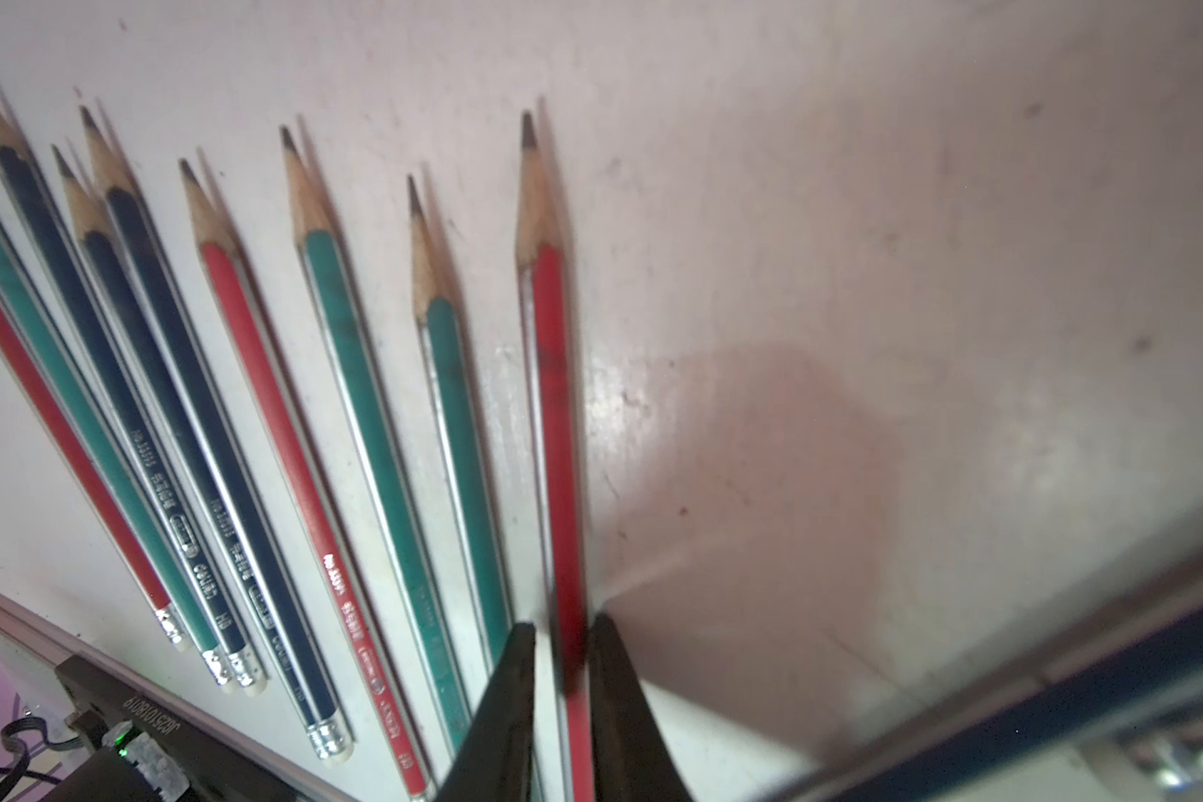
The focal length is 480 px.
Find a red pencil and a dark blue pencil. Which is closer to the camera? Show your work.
Red pencil: at (540, 236), depth ≈ 7.2 cm
Dark blue pencil: at (278, 610), depth ≈ 14.3 cm
Depths: 7.2 < 14.3
Closer to the camera: red pencil
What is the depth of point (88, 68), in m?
0.104
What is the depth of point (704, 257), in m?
0.064
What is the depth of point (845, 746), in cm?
8.0
